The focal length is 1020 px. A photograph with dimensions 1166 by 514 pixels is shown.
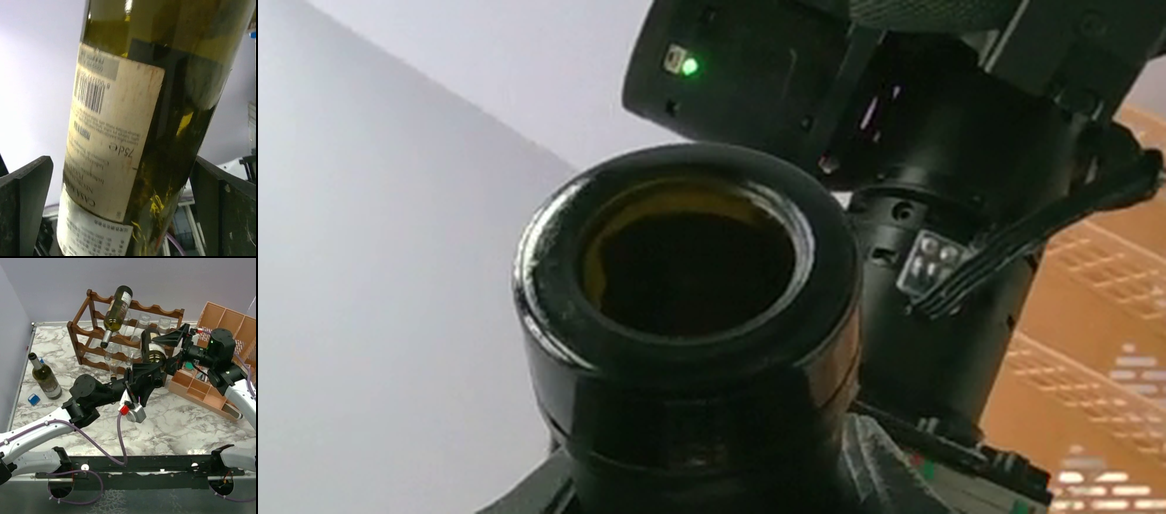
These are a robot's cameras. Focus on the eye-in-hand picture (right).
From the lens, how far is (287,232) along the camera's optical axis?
80.6cm

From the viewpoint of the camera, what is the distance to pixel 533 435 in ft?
2.60

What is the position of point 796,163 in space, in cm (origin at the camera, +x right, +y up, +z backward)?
(2.3, 2.5, -27.3)

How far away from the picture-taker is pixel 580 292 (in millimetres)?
92

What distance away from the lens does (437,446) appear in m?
0.76

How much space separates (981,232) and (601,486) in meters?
0.18

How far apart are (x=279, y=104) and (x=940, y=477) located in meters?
0.78

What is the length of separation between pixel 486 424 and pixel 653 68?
56.3 centimetres

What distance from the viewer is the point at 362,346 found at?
0.78 meters

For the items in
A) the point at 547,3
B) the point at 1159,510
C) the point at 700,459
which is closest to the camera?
the point at 700,459

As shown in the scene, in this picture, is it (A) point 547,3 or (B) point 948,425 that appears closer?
(B) point 948,425

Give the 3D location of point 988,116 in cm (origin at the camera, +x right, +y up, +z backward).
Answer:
(7.2, 3.6, -26.2)

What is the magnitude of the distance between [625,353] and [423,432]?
0.72 m

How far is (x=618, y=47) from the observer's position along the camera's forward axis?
2.714 feet

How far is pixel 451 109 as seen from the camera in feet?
3.04

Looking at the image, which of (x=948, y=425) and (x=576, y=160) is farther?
(x=576, y=160)

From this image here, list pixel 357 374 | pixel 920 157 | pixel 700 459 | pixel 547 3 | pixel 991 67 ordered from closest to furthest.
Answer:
1. pixel 700 459
2. pixel 991 67
3. pixel 920 157
4. pixel 357 374
5. pixel 547 3

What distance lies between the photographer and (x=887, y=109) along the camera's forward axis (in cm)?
27.5

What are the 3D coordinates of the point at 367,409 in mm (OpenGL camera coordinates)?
(-253, -113, -757)

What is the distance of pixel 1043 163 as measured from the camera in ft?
0.86

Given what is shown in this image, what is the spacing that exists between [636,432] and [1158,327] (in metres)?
0.66

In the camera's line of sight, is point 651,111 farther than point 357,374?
No

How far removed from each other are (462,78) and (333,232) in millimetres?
186
